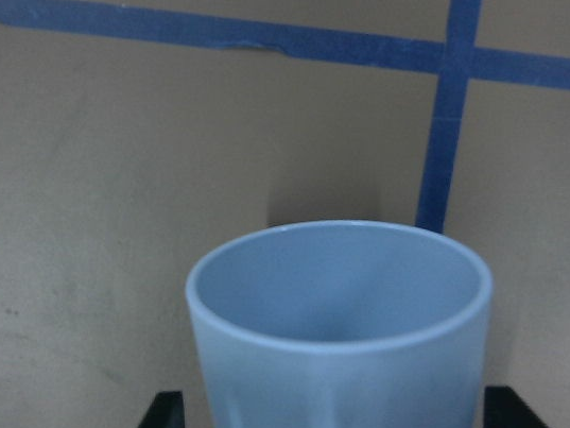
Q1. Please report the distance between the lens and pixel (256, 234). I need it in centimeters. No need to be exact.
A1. 17

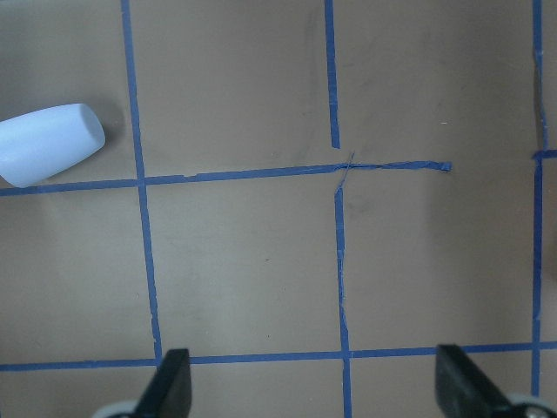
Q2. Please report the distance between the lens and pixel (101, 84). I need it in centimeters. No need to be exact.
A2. 49

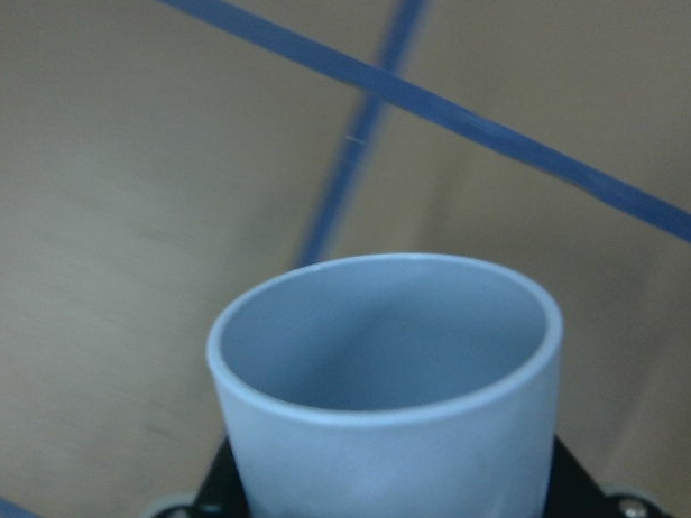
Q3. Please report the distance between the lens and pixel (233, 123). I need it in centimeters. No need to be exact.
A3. 20

